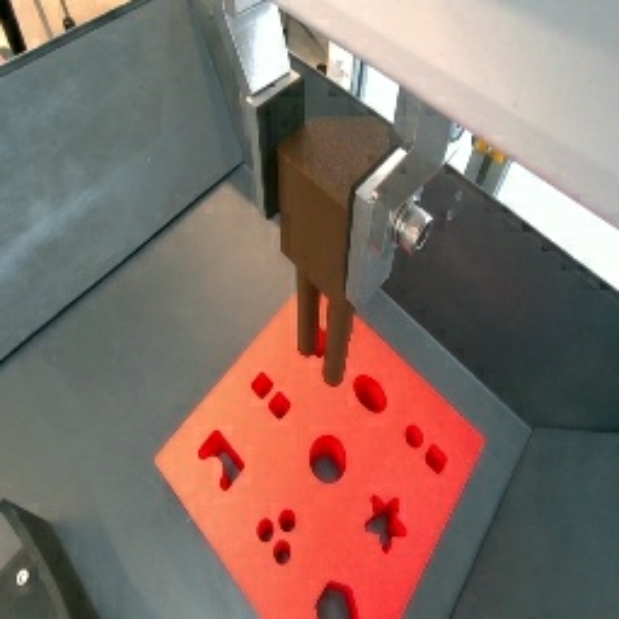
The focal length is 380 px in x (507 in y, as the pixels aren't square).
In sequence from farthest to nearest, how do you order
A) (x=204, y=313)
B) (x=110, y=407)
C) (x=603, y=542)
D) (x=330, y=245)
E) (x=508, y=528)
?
(x=204, y=313) → (x=110, y=407) → (x=508, y=528) → (x=603, y=542) → (x=330, y=245)

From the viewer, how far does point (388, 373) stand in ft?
1.325

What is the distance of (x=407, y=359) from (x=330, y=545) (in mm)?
205

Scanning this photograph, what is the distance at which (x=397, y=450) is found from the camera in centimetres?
36.9

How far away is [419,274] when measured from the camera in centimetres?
45.0

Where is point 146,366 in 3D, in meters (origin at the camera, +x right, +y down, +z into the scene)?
(-0.188, 0.051, 0.452)

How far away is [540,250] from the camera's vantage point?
339mm

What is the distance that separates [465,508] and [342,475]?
13.5 cm

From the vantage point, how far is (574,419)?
0.394 metres

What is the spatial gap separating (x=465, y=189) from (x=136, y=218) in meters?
0.418

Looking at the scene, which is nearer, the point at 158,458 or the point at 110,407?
the point at 158,458

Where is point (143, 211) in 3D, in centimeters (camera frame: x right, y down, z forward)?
(-22.2, -10.3, 52.5)

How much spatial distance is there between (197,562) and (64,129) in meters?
0.421

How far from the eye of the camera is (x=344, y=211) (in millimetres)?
122

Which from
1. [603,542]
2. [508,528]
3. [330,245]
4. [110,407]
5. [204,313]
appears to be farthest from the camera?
[204,313]

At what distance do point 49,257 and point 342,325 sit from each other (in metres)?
0.453

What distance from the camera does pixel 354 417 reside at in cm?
38.2

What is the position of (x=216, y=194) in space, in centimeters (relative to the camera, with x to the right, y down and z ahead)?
(-13.1, -13.1, 57.5)

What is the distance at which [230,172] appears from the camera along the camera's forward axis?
0.597 metres

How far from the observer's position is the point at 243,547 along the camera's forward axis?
327mm

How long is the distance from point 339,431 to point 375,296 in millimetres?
179

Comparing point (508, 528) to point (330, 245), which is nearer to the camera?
point (330, 245)
